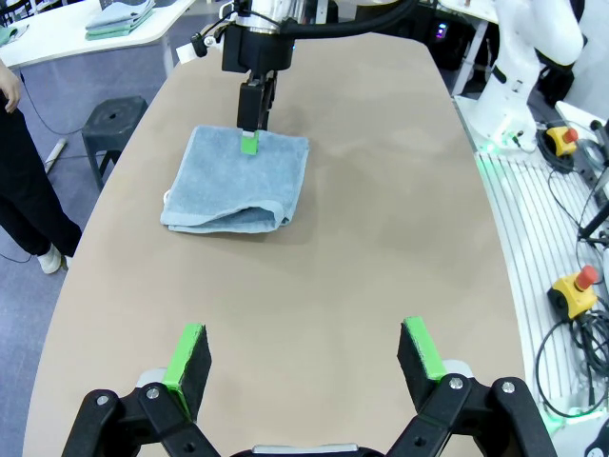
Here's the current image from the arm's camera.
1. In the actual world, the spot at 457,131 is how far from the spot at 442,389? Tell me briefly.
roughly 60.4 cm
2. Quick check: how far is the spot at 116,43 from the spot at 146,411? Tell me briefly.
Best guess: 103.5 cm.
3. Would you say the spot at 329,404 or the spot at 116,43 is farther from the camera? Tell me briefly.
It's the spot at 116,43.
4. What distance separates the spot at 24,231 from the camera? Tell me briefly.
Its depth is about 106.5 cm.
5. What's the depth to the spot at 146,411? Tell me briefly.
About 8.1 cm from the camera.
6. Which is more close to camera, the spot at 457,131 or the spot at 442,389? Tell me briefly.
The spot at 442,389 sits closer.
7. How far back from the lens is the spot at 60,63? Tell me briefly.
Maybe 234.2 cm.
